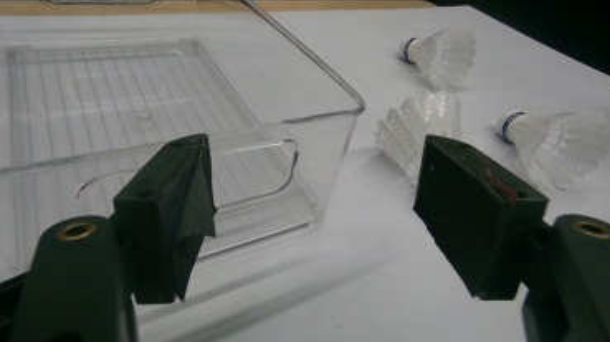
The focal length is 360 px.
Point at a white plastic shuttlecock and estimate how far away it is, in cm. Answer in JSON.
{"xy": [442, 53], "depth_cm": 37.0}
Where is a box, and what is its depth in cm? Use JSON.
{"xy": [90, 80], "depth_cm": 27.7}
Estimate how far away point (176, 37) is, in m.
0.355
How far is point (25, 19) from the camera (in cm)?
33.1
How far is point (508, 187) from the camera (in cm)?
7.9
